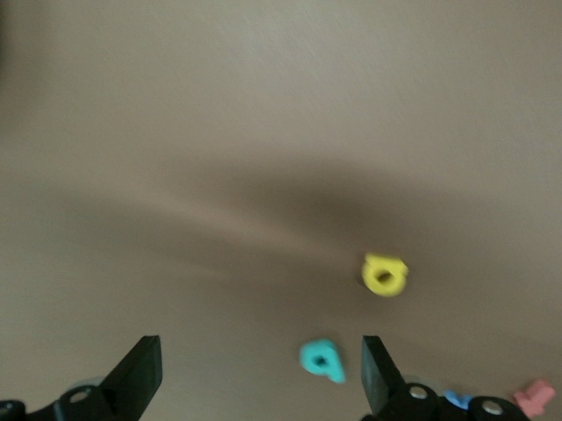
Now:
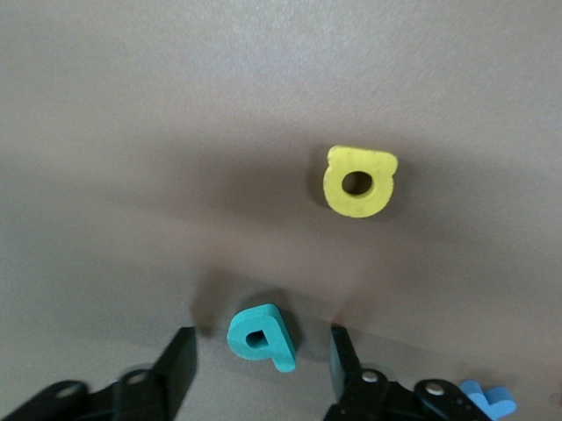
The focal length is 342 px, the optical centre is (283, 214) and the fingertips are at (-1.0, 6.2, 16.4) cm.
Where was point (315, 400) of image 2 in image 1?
[355, 403]
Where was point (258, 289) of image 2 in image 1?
[321, 332]
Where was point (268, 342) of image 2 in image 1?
[327, 364]
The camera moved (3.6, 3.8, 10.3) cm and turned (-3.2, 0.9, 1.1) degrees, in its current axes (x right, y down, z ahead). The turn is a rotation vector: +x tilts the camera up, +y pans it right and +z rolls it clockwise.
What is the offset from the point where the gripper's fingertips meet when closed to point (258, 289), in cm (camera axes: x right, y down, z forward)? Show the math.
Same point in image 1: (321, 332)
Lens distortion: small
Corrected for the turn = (321, 332) rotated by (3.2, -0.9, -1.1) degrees = (317, 310)
Shift in x = 317 - 258 = 59 px
Pixels from centre = 317 - 283 = 34 px
Depth = (focal length * move right - pixels from centre * move ahead) / shift = (342 * 3.6 - 34 * 10.3) / 59 = (1231.2 - 350.2) / 59 = 881 / 59 = 14.9 cm
Right of the camera = (x - centre x) * depth / focal length = (258 - 283) * 14.9 / 342 = -1.1 cm
Down from the camera = (y - centre y) * depth / focal length = (289 - 214) * 14.9 / 342 = 3.3 cm
Offset = (right, down, depth) - fingertips = (-1.1, 3.3, 14.9) - (-1.0, 6.2, 16.4) = (-0.1, -2.9, -1.5) cm
Would the fingertips close on that exact spot? no
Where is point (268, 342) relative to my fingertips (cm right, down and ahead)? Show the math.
Same point in image 1: (327, 364)
Lens distortion: small
Corrected for the turn = (327, 364) rotated by (3.2, -0.9, -1.1) degrees = (323, 341)
Shift in x = 323 - 268 = 55 px
Pixels from centre = 323 - 283 = 40 px
Depth = (focal length * move right - pixels from centre * move ahead) / shift = (342 * 3.6 - 40 * 10.3) / 55 = (1231.2 - 412) / 55 = 819.2 / 55 = 14.9 cm
Right of the camera = (x - centre x) * depth / focal length = (268 - 283) * 14.9 / 342 = -0.7 cm
Down from the camera = (y - centre y) * depth / focal length = (342 - 214) * 14.9 / 342 = 5.6 cm
Offset = (right, down, depth) - fingertips = (-0.7, 5.6, 14.9) - (-1.0, 6.2, 16.4) = (0.3, -0.6, -1.5) cm
Would the fingertips close on that exact spot? yes
